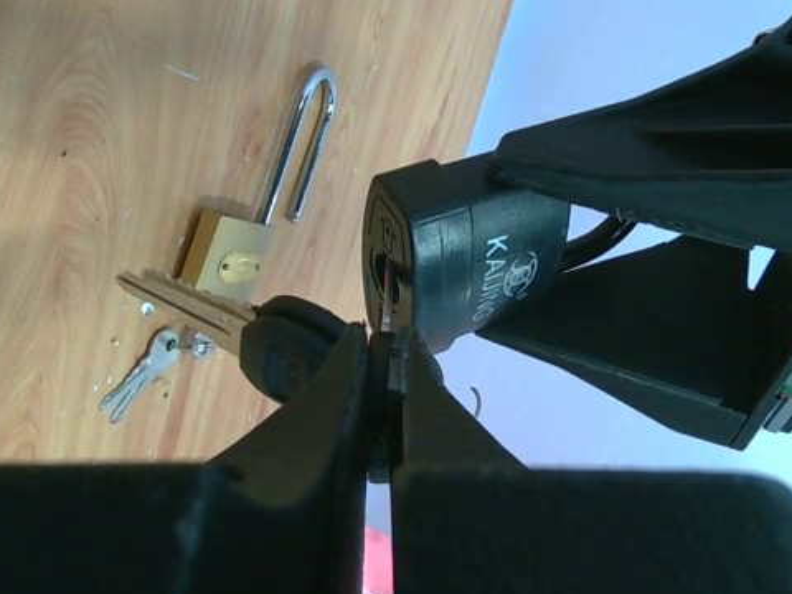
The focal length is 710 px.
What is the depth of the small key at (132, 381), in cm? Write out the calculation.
Physical size ≈ 4.2 cm
Endpoints: (104, 410), (178, 335)
Size in the image = √((178 − 104)² + (410 − 335)²) = 105 px
Distance = focal length × physical size ÷ size in the image = 710 × 4.2 ÷ 105 = 28.4 cm
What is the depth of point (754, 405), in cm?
19.2
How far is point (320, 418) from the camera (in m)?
0.091
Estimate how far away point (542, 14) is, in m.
0.711
